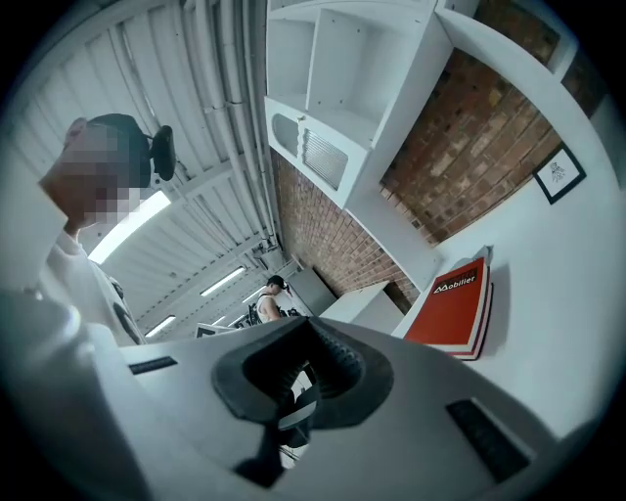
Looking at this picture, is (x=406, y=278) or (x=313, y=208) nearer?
(x=406, y=278)

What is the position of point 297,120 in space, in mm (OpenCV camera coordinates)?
(-47, -499, 488)

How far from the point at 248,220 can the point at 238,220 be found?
0.766 feet

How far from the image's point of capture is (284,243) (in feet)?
11.397

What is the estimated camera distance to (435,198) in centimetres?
52.3

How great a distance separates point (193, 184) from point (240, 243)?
1788mm

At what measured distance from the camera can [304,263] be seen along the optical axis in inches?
118.39

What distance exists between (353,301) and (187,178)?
2262mm

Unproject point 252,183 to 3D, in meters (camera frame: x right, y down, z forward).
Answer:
(-0.729, -0.790, 1.747)

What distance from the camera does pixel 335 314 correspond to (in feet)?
4.706

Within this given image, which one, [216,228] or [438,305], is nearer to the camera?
[438,305]

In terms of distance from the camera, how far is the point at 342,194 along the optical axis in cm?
57.7

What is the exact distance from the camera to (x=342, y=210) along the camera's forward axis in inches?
44.81

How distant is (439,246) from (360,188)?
0.466 meters

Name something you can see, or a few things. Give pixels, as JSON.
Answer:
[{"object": "person", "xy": [272, 294]}]

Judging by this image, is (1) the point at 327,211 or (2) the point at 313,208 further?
(2) the point at 313,208

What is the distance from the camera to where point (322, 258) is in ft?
6.818

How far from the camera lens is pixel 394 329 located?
948 millimetres
